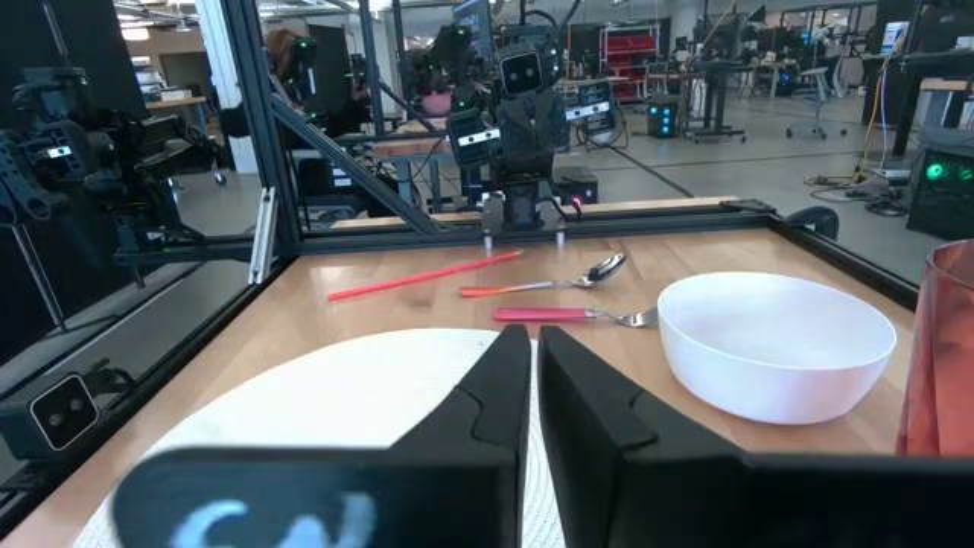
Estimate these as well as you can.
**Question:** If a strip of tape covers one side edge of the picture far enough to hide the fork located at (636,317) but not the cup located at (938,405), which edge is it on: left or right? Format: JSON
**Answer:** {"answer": "left"}

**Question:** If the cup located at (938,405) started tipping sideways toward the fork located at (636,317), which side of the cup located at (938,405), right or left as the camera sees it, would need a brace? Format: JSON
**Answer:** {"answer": "left"}

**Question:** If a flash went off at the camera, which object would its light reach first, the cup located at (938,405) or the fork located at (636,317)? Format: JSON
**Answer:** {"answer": "the cup"}

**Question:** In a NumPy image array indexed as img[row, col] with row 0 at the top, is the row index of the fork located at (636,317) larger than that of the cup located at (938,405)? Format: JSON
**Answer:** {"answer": "no"}

